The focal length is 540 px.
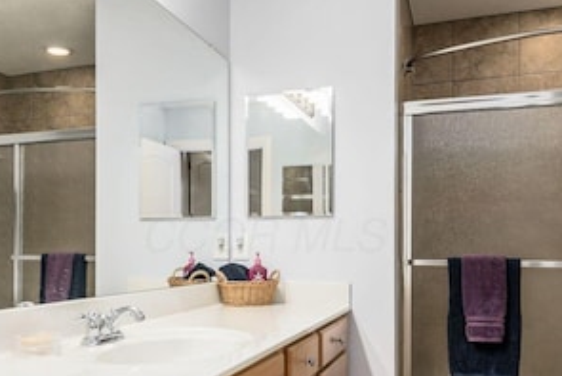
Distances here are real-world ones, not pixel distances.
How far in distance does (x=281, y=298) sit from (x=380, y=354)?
1.57 feet

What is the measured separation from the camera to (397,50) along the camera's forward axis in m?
2.39

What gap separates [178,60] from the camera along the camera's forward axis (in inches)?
84.8

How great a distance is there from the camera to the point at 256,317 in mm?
1919

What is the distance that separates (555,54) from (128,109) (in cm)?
241

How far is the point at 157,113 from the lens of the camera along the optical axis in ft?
6.64

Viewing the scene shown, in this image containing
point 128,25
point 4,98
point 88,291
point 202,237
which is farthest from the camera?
point 202,237

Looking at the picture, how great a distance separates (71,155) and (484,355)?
188cm

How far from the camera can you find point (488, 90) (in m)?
3.18

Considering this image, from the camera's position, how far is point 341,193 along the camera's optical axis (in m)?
2.35

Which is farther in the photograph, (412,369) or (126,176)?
(412,369)

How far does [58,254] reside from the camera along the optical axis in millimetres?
1432

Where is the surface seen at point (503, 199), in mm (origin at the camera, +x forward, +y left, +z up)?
(2580, -1043, -63)

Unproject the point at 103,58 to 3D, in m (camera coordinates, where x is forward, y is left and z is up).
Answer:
(1.65, 0.53, 0.38)

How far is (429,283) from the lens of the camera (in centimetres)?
263

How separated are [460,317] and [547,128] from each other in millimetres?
944

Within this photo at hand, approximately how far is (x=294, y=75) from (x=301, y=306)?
1014 mm

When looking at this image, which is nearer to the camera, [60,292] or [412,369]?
[60,292]

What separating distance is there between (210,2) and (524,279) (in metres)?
1.92

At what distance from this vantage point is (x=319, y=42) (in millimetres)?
2431

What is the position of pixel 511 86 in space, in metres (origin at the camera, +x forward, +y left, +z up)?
(3.14, -1.29, 0.55)

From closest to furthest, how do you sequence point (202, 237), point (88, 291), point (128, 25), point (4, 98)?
point (4, 98), point (88, 291), point (128, 25), point (202, 237)

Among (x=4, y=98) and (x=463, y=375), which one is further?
(x=463, y=375)
